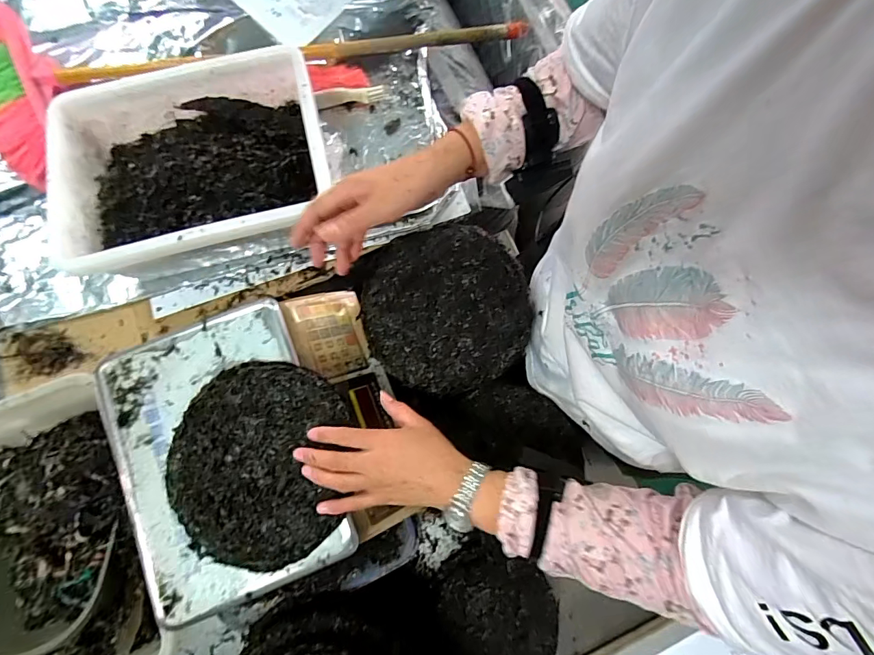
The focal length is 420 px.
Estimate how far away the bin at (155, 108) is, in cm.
60.4
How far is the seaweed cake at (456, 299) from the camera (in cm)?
51.8
